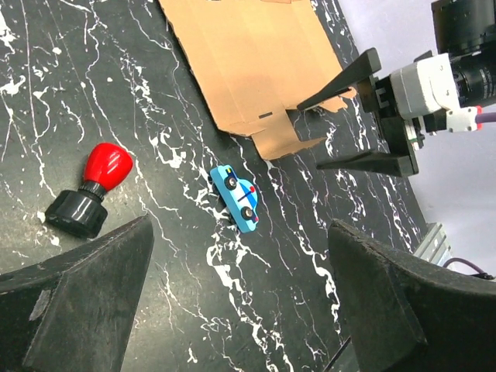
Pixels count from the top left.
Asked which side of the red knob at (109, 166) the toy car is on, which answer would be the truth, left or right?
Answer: Right
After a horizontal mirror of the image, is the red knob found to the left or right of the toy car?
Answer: Right
